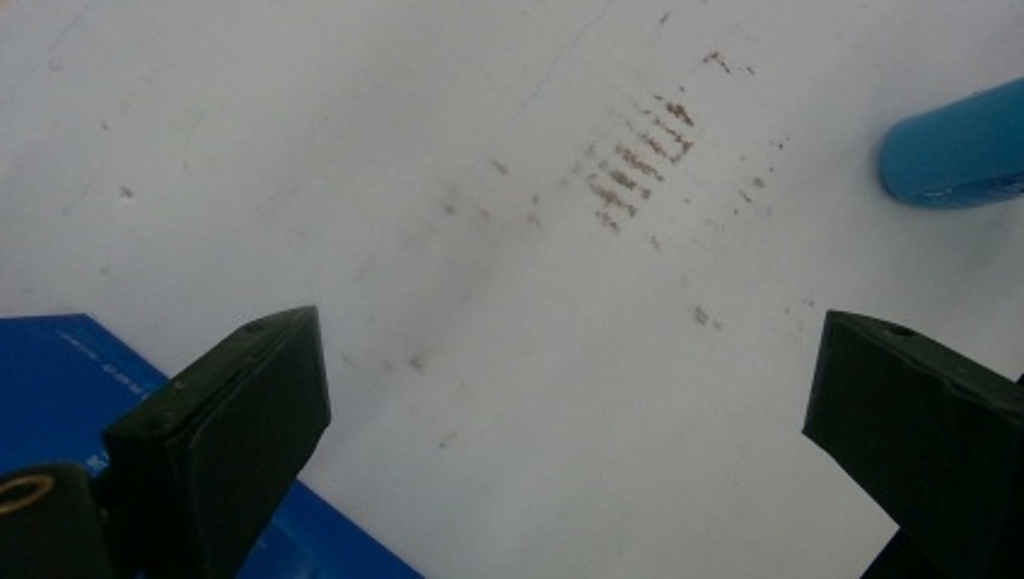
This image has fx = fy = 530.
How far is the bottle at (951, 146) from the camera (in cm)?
24.9
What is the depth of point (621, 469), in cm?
26.5
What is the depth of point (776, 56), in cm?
26.7
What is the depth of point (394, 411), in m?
0.253
